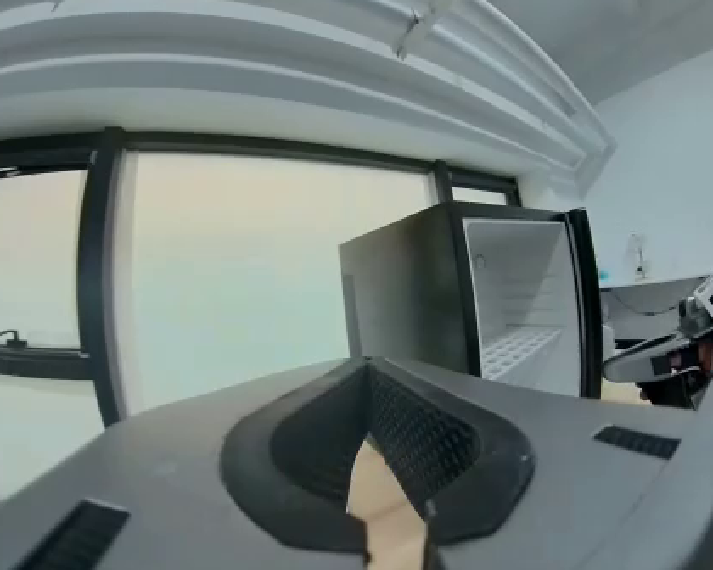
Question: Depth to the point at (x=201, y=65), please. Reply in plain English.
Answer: About 59.8 cm.

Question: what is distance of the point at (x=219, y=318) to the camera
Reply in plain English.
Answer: Roughly 93.7 cm from the viewpoint.

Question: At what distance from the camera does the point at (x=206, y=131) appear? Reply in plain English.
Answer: Looks like 83.9 cm.

